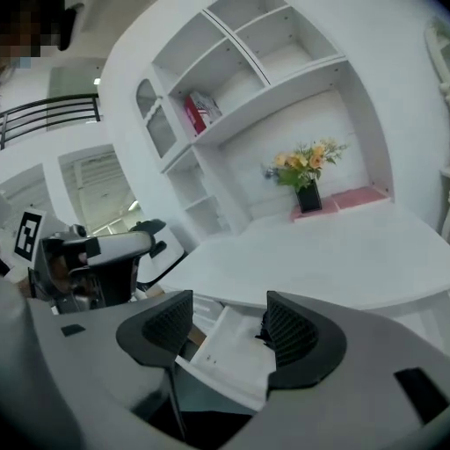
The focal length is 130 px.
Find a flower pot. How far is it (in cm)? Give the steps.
Location: (307, 192)
Opposite edges: (297, 200), (319, 194)
Size in the image = √((319 − 297)² + (200 − 194)²) = 23 px
Physical size ≈ 9.1 cm
Distance = focal length × physical size / size in the image = 130 × 9.1 / 23 = 51.4 cm
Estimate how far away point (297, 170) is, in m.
0.412
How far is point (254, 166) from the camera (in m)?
0.699
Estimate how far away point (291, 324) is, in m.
0.061
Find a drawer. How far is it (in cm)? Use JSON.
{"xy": [231, 347], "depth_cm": 30.4}
